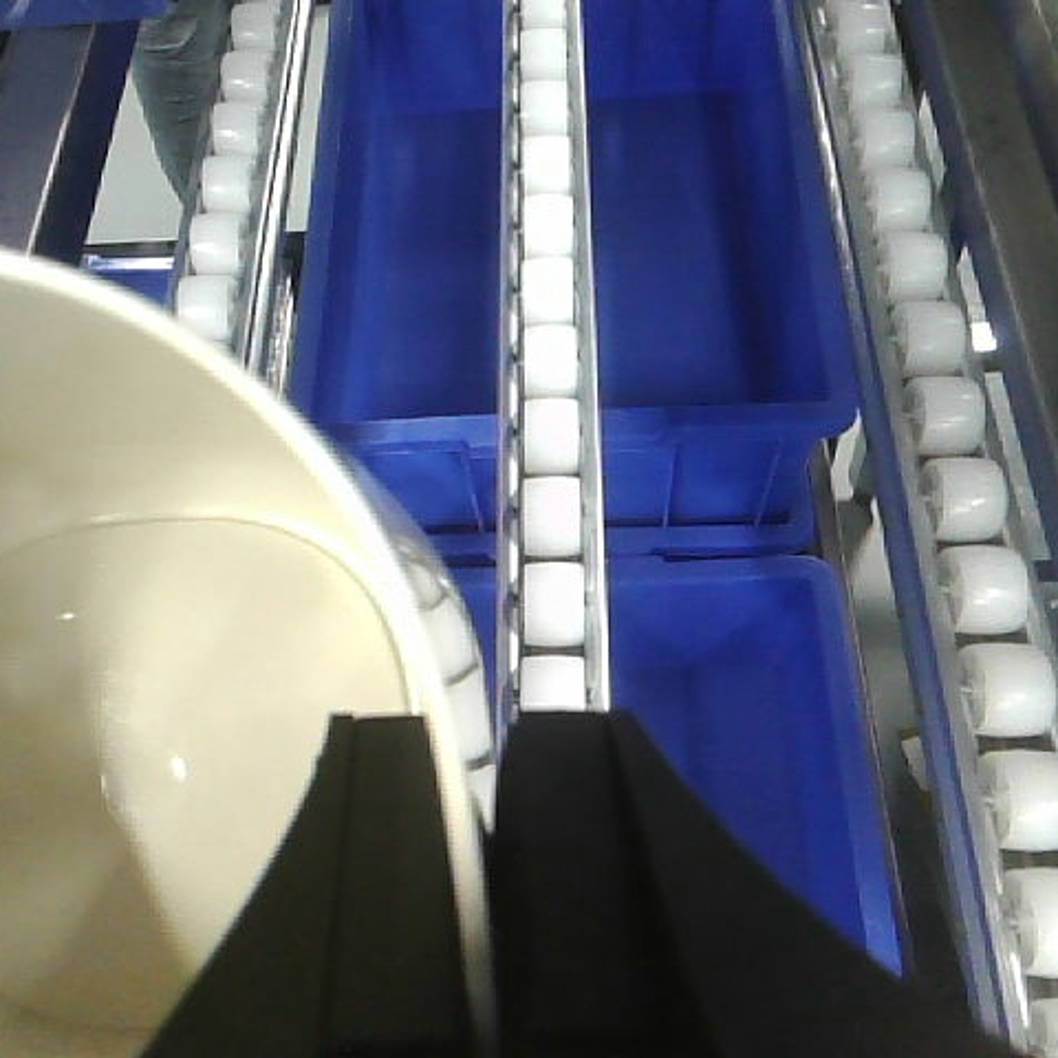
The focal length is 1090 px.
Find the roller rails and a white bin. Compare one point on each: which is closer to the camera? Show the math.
Roller rails: pixel (545, 375), depth ≈ 43.9 cm
White bin: pixel (82, 726), depth ≈ 18.0 cm
Comparison: 18.0 < 43.9
Answer: white bin
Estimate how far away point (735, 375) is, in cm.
85.3
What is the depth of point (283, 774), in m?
0.174
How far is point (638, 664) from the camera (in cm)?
87.0
